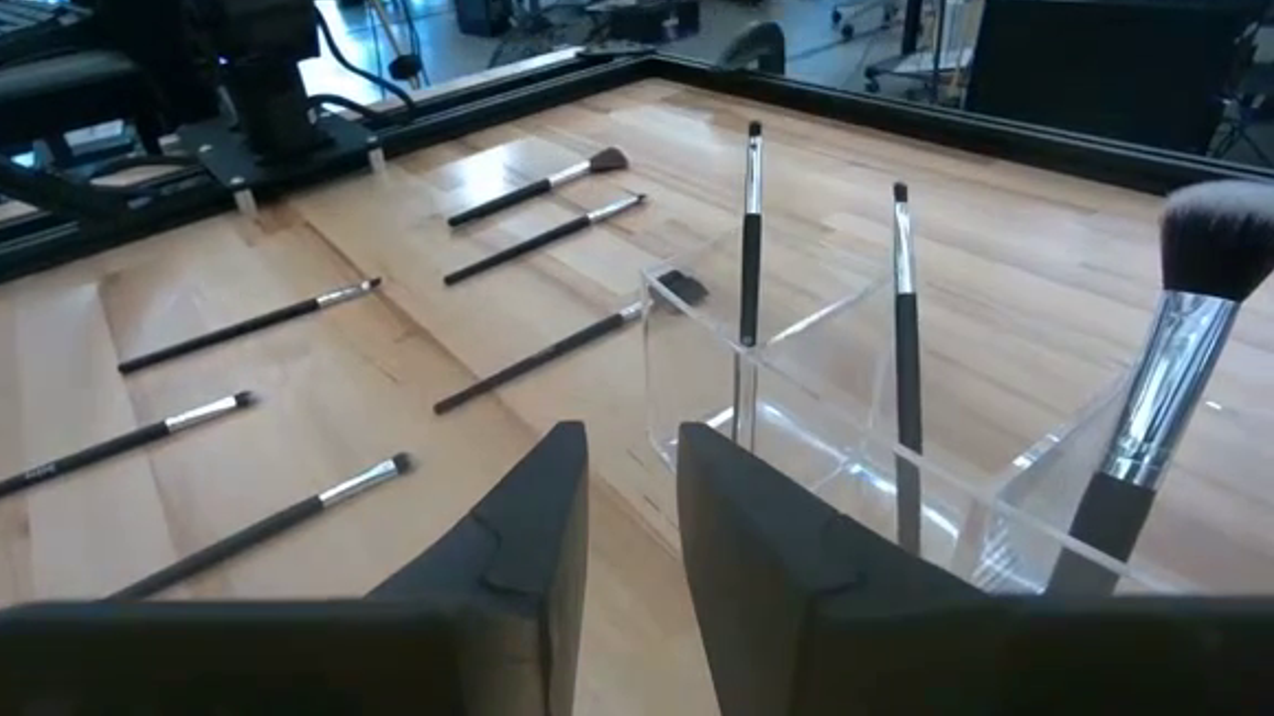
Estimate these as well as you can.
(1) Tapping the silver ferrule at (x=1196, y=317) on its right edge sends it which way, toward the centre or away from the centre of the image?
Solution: toward the centre
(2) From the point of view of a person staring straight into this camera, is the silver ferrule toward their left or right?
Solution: left
